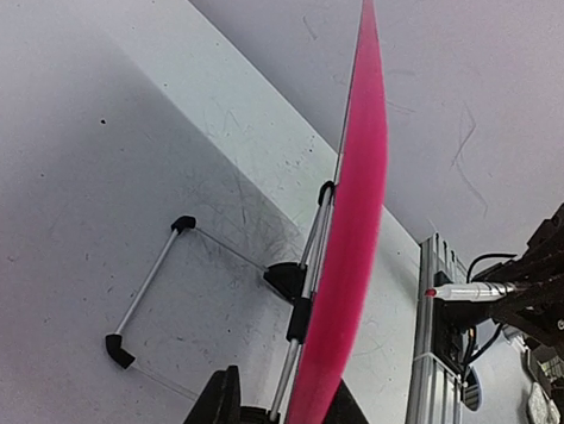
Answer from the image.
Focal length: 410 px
Measured from the camera, point (313,372) is six centimetres away.
Measured from the camera, point (486,149) is sixty-four centimetres away.
Measured from the camera, point (289,160) is fifty-seven centimetres away.
